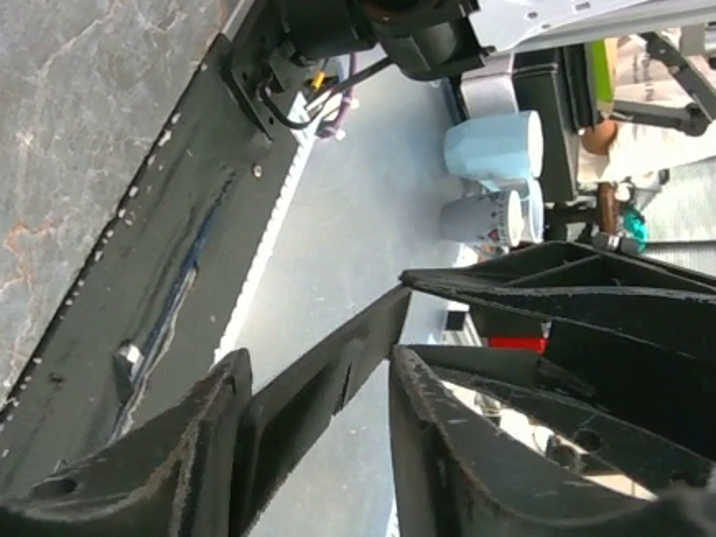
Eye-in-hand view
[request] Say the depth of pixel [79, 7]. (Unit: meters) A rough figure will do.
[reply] approximately 0.32 m
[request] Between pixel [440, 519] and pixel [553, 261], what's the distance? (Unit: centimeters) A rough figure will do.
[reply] approximately 22 cm
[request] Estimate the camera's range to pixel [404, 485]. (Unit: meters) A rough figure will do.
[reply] approximately 0.11 m
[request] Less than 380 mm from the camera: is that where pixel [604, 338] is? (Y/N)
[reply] Y
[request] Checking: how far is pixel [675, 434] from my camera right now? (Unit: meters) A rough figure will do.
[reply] approximately 0.23 m
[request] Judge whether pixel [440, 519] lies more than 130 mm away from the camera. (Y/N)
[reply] N
